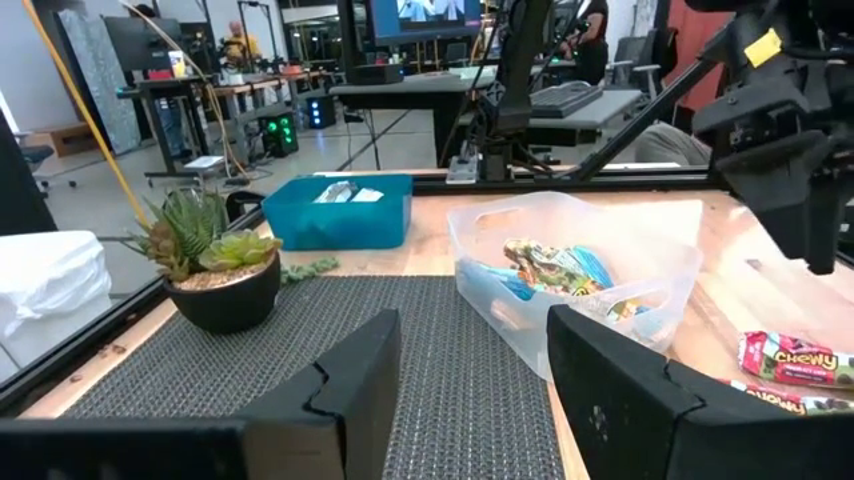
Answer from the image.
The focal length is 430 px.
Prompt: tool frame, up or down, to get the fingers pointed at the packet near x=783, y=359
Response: down

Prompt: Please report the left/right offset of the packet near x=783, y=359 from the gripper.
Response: 24.2 cm right

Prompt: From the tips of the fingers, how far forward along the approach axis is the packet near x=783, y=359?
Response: 16.4 cm

